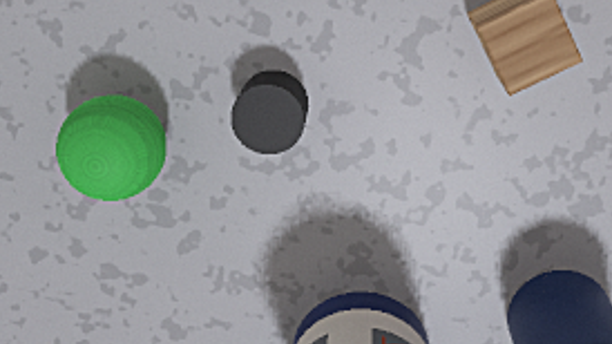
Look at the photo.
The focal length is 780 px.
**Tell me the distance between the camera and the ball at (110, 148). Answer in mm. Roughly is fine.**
Around 302 mm.

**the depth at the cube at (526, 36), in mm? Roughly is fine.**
Around 284 mm.

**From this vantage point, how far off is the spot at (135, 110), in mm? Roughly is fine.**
Around 311 mm.

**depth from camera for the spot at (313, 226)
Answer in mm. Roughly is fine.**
Around 353 mm.

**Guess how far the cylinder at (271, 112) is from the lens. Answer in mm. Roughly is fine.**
Around 311 mm.

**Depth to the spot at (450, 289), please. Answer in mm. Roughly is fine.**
Around 360 mm.

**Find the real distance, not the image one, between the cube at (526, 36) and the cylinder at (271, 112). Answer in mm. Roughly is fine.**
Around 103 mm.

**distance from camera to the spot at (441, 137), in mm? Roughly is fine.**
Around 334 mm.

